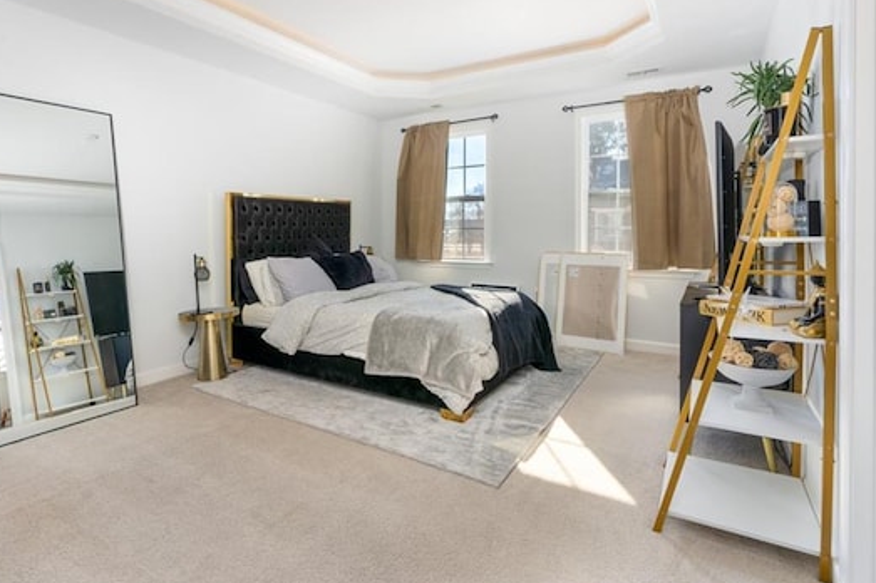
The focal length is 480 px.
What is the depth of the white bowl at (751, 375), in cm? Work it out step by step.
Edge pixels: (717, 369), (793, 376)
Physical size ≈ 28.8 cm
Size in the image = √((793 - 717)² + (376 - 369)²) = 76 px
Depth = focal length × physical size / size in the image = 480 × 28.8 / 76 = 181.9 cm
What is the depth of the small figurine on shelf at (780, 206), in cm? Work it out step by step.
Edge pixels: (785, 182), (779, 236)
Physical size ≈ 20.4 cm
Size in the image = √((785 - 779)² + (236 - 182)²) = 54 px
Depth = focal length × physical size / size in the image = 480 × 20.4 / 54 = 181.3 cm
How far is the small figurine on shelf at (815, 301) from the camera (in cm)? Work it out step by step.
Edge pixels: (815, 264), (812, 338)
Physical size ≈ 25.4 cm
Size in the image = √((815 - 812)² + (338 - 264)²) = 74 px
Depth = focal length × physical size / size in the image = 480 × 25.4 / 74 = 164.8 cm
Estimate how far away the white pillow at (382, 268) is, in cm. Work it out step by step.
Edge pixels: (375, 254), (383, 282)
Physical size ≈ 29.0 cm
Size in the image = √((383 - 375)² + (282 - 254)²) = 29 px
Depth = focal length × physical size / size in the image = 480 × 29.0 / 29 = 480.0 cm
